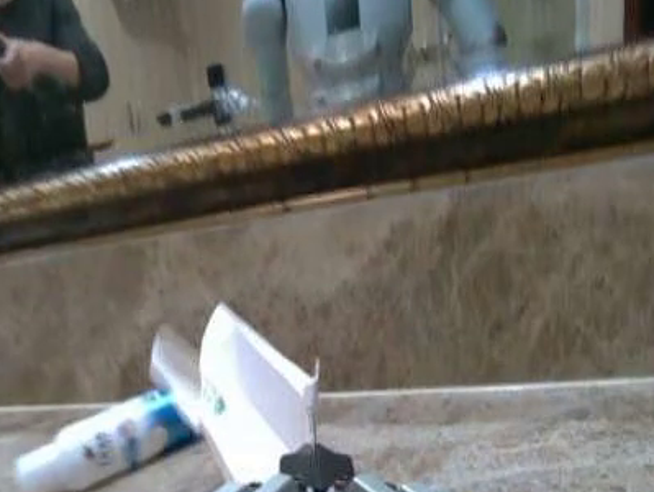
distance camera to pixel x=13, y=79: 145.9 cm.
Euclidean pixel x=13, y=79–pixel x=369, y=207: 141.4 cm.
foreground pick, pixel x=35, y=325 vs pixel x=602, y=148: Pixel x=602, y=148.
nearer item, pixel x=559, y=484 vs pixel x=369, y=207: Pixel x=559, y=484.
depth of pixel x=448, y=135: 40.6 cm.
